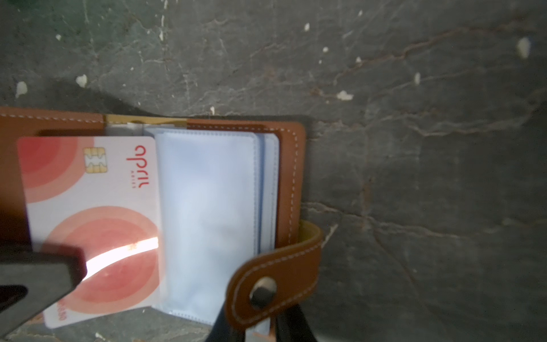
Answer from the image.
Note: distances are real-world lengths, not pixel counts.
Calculate the distance from the point at (52, 56) to the point at (318, 213).
Answer: 174 mm
Let me know the depth of the point at (44, 250).
Answer: 87 mm
From the viewpoint of this shot, is the point at (149, 130) under 190 mm away?
Answer: yes
Please compare the point at (52, 56) and the point at (48, 307) and say which is nearer to the camera.
Answer: the point at (48, 307)
What's the depth of the point at (368, 273) in this frame?
Answer: 89 mm
How far is the point at (318, 213) from where the picture was taken?
Answer: 90 mm
What is the distance between the camera and the point at (161, 96)?
Answer: 101 mm
